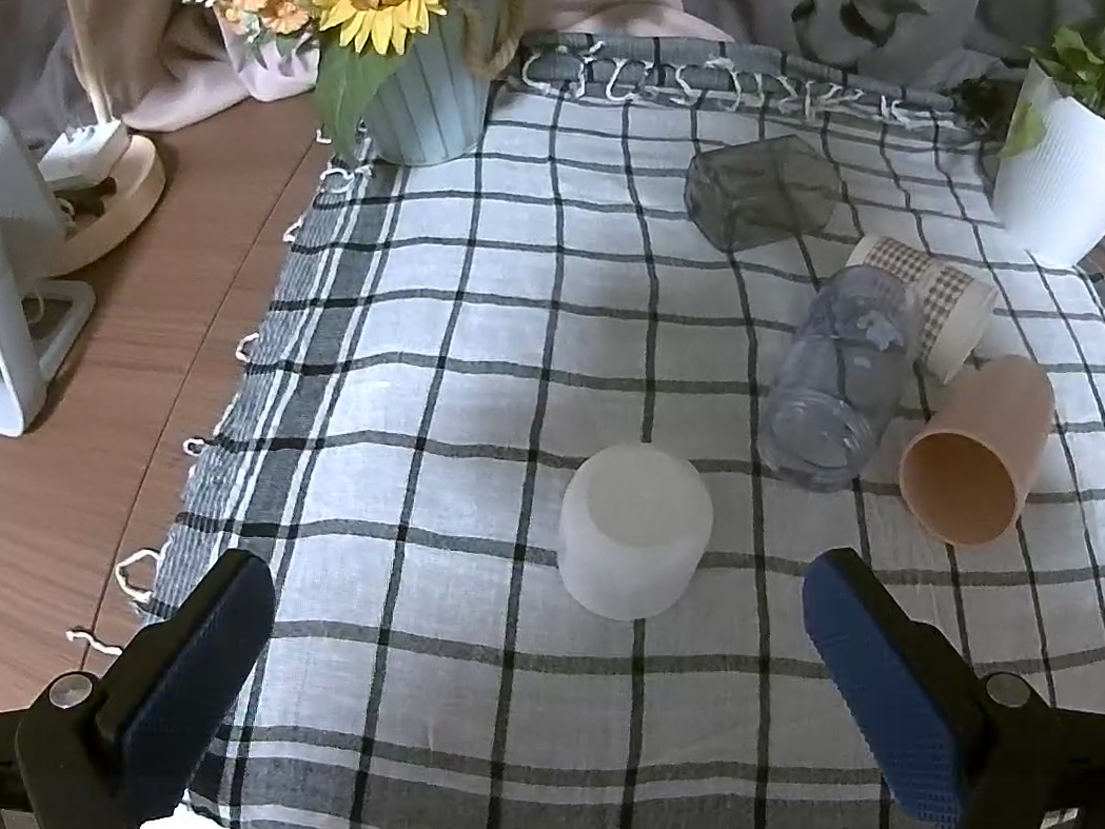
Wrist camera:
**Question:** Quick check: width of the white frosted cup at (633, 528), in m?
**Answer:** To fit around the white frosted cup at (633, 528), the fingers should spread 0.061 metres.

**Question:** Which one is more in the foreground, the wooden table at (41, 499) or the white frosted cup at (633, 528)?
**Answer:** Looking at the wooden table at (41, 499) and the white frosted cup at (633, 528), what sits nearer the lens is the white frosted cup.

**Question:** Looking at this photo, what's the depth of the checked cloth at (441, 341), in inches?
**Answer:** The camera is separated from the checked cloth at (441, 341) by 15.0 inches.

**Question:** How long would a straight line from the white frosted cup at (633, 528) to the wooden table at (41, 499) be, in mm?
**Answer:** Going straight from the white frosted cup at (633, 528) to the wooden table at (41, 499) covers 364 millimetres.

